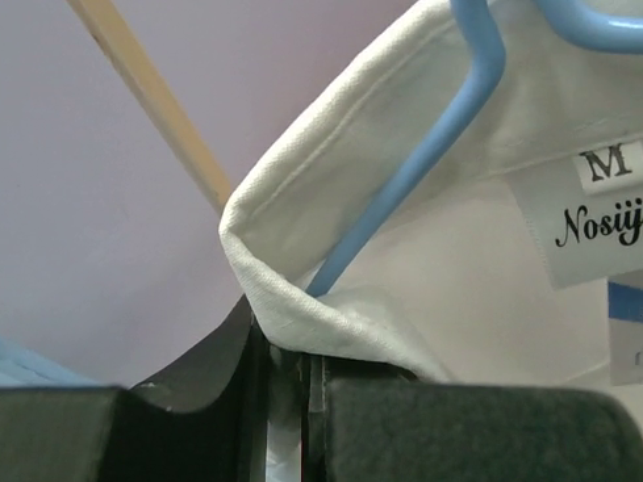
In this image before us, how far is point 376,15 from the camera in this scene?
0.639 meters

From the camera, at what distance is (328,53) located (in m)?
0.618

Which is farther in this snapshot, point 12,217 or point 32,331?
point 32,331

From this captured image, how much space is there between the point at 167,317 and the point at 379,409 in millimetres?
618

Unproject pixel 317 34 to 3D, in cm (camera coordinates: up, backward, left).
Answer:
(24.3, -60.1, 0.5)

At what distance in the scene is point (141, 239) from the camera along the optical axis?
0.563 metres

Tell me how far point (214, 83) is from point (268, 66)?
0.069 metres

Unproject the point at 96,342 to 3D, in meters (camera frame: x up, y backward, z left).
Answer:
(-0.113, -0.573, 0.251)

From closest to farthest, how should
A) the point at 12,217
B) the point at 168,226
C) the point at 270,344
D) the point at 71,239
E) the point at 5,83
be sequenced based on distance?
the point at 270,344 → the point at 5,83 → the point at 12,217 → the point at 71,239 → the point at 168,226

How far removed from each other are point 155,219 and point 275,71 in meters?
0.216

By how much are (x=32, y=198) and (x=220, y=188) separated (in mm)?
265

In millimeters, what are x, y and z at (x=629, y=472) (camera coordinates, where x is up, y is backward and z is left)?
(-14, -31, -19)

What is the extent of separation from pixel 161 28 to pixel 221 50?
0.222 ft

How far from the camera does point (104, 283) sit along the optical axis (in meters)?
0.555

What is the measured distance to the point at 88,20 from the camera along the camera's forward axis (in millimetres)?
252

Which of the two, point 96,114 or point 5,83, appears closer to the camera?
point 5,83

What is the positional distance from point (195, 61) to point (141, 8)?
2.81 inches

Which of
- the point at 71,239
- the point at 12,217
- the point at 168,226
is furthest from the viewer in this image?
the point at 168,226

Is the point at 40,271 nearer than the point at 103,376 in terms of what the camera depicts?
Yes

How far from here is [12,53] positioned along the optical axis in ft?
1.416

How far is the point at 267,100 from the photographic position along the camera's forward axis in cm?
59.3

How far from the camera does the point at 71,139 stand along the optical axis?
484 mm

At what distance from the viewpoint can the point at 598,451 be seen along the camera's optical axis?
0.032m
